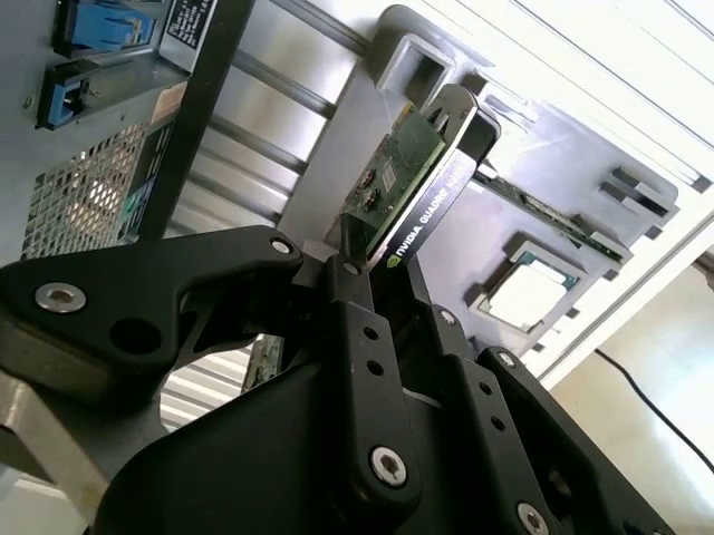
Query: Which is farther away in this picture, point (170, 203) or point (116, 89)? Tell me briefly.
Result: It would be point (170, 203).
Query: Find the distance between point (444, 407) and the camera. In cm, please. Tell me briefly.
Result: It's 9.0 centimeters away.
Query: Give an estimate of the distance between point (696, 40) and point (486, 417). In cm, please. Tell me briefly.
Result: roughly 27.5 centimeters
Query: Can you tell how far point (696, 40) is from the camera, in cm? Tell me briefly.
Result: 24.1 centimeters or so.
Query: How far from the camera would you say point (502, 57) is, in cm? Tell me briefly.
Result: About 24.4 centimeters.
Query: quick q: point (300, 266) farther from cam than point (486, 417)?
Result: Yes.
